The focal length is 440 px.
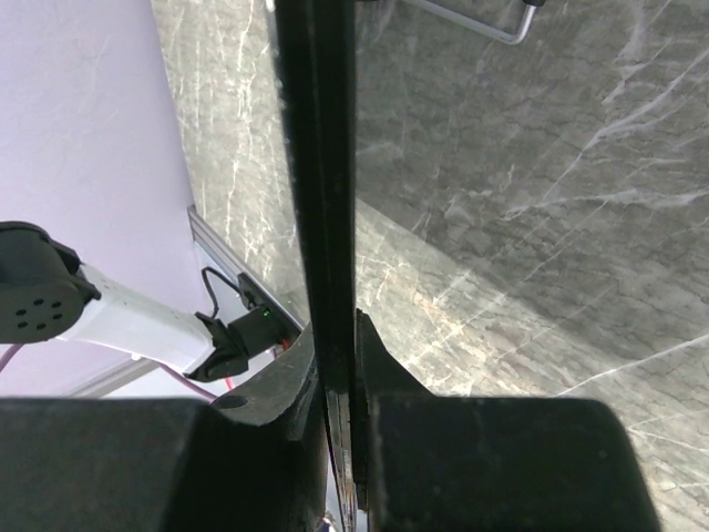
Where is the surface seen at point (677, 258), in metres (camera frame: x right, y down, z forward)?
(0.152, -0.002, 0.208)

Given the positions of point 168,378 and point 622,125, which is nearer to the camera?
point 622,125

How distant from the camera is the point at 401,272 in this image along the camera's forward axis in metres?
0.381

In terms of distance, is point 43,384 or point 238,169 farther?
point 43,384

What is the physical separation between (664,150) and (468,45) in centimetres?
11.8

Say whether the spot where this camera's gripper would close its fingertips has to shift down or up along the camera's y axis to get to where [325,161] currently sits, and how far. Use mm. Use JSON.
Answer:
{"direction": "up", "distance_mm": 31}

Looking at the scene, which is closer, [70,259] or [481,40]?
[481,40]

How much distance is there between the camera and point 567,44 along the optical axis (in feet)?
0.682

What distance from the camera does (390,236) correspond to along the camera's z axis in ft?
1.225

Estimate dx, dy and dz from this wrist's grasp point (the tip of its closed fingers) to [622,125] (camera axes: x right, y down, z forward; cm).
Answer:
(12.8, -8.4, 5.5)

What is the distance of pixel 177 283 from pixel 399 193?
67.6cm

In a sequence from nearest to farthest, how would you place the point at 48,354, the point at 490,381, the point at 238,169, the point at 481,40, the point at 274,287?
the point at 481,40 < the point at 490,381 < the point at 238,169 < the point at 274,287 < the point at 48,354

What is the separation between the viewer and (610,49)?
7.68 inches

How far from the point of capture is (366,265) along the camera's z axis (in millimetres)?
420

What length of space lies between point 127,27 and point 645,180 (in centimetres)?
65.5

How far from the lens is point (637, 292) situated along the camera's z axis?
23.0 centimetres

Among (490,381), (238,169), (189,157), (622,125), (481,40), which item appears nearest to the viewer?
(622,125)

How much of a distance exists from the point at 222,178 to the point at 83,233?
0.901ft

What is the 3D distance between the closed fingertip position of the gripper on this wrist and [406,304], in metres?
0.250

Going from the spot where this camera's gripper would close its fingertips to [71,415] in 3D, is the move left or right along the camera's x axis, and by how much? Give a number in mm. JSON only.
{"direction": "left", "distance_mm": 17}

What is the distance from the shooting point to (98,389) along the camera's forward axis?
0.858 m

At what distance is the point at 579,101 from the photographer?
0.214 meters

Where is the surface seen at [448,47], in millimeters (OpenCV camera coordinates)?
(50, -129, 257)

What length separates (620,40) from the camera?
19.1 centimetres

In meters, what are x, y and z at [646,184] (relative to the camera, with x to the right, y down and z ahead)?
(0.135, -0.038, 0.206)

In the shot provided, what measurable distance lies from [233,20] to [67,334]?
0.335 m

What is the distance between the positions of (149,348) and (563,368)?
41.5 centimetres
